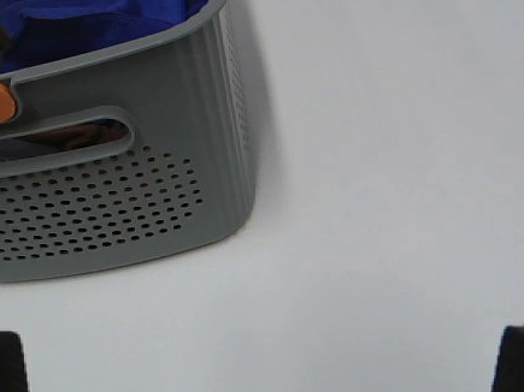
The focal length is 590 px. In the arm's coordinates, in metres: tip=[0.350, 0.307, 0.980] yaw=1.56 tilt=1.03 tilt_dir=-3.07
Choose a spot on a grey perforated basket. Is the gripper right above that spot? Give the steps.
Grey perforated basket: at (83, 206)
Going straight down, the gripper lands: below the picture
Error right in the picture ≈ -0.134 m
Error up in the picture ≈ 0.192 m
Picture right, in the arm's axes = (cos(yaw), sin(yaw)) = (cos(1.56), sin(1.56)) = (0.011, 1.000)
Picture up, in the arm's axes = (-sin(yaw), cos(yaw)) = (-1.000, 0.011)
Move = error right · picture right + error up · picture up = -0.134 · (0.011, 1.000) + 0.192 · (-1.000, 0.011) = (-0.193, -0.132) m
Target = tip + move = (0.350, 0.307) + (-0.193, -0.132) = (0.157, 0.175) m
Distance to move = √((-0.193)² + (-0.132)²) = 0.234 m
Lined up (within 0.02 m)? 0.234 ≥ 0.02, so no
